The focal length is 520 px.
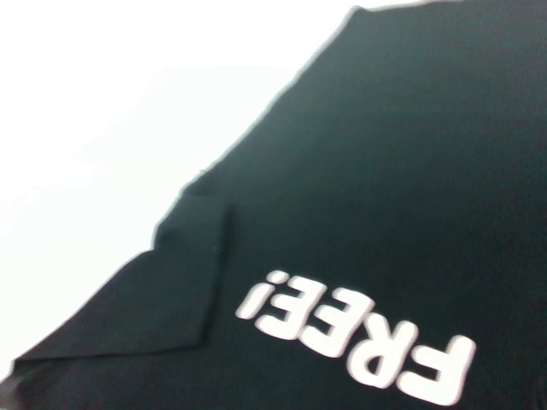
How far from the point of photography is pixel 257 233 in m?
0.46

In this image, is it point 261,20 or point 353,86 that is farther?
point 261,20

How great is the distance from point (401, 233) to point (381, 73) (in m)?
0.26

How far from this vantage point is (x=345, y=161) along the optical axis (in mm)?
494

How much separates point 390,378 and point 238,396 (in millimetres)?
101

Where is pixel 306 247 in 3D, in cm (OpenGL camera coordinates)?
(2.3, -3.4, -42.6)

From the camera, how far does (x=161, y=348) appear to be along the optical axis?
40.0cm

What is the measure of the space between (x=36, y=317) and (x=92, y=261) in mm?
72

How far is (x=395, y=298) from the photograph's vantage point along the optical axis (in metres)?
0.35

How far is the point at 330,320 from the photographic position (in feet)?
1.18

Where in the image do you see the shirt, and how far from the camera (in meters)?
[385, 171], 0.461 meters

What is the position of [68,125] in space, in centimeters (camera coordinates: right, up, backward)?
(-31.4, 12.0, -78.1)

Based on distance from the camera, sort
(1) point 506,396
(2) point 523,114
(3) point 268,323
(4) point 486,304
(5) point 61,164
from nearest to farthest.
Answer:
(1) point 506,396, (4) point 486,304, (3) point 268,323, (2) point 523,114, (5) point 61,164

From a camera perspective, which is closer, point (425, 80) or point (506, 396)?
point (506, 396)

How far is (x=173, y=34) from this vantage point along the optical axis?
86.8 centimetres

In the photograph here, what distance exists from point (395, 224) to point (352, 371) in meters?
0.13

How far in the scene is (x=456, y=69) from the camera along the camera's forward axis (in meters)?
0.54

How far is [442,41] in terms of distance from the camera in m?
0.59

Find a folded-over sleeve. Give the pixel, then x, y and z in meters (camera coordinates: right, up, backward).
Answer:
[184,273], at (-0.084, -0.060, -0.457)
